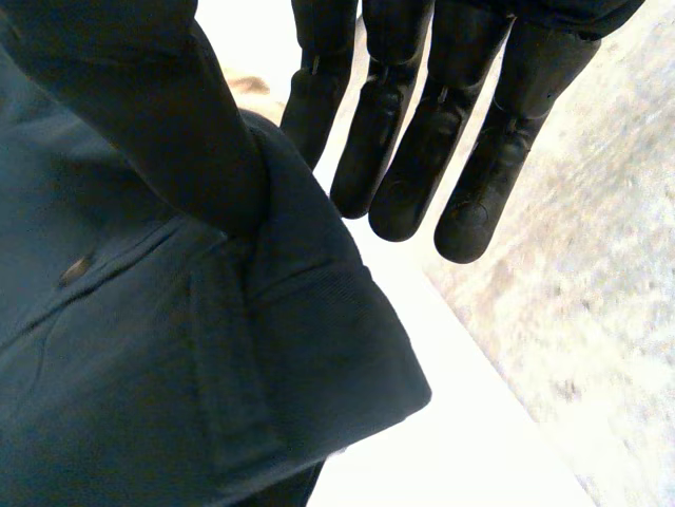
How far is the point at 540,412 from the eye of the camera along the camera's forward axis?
59.8cm

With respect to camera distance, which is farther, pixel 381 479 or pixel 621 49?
pixel 621 49

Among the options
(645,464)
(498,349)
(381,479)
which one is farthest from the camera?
(498,349)

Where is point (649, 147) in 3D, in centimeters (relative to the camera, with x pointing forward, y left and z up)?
(53.3, -40.9, 13.3)

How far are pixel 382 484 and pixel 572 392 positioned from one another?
366 mm

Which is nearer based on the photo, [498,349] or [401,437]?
[401,437]

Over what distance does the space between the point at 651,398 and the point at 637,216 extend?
23.1 centimetres

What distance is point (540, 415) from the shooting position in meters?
0.598

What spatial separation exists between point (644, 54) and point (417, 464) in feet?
1.930

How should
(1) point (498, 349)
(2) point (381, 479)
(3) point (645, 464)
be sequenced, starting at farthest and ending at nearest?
(1) point (498, 349) > (3) point (645, 464) > (2) point (381, 479)

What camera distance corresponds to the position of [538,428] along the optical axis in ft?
1.960

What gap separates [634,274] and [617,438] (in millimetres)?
215

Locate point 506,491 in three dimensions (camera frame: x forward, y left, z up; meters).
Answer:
(0.447, -0.188, -0.262)

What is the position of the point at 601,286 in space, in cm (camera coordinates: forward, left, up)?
(55.8, -36.3, -5.0)

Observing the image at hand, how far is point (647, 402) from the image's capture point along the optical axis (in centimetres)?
51.6

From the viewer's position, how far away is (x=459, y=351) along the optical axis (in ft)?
2.025

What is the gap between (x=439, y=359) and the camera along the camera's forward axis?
0.559 m

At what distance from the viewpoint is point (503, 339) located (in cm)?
64.2

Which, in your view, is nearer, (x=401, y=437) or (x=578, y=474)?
(x=401, y=437)

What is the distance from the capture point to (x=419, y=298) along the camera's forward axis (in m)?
0.661

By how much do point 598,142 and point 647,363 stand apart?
30.0 centimetres

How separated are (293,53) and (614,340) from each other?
2.587 ft

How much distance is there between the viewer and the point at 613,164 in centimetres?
55.9
